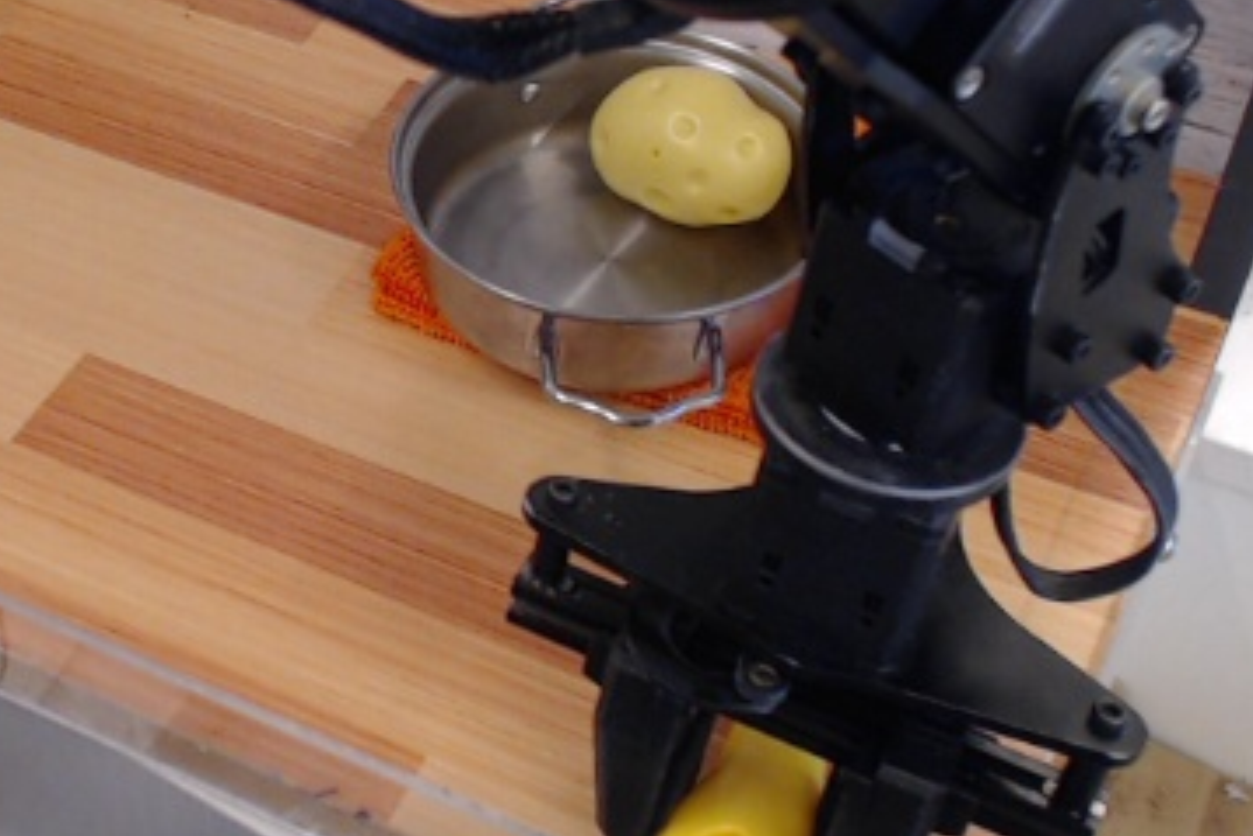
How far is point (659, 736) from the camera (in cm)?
35.6
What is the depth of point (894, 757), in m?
0.34
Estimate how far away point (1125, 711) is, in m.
0.33
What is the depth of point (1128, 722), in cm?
32.8
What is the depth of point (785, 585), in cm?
32.8
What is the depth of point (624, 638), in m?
0.35
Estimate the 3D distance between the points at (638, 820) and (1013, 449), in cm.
10.4
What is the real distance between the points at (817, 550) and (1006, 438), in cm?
3.3
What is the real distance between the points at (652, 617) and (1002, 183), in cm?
12.1
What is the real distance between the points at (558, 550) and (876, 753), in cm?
6.1
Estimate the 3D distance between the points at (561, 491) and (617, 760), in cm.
4.8
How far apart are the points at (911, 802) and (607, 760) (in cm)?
5.4
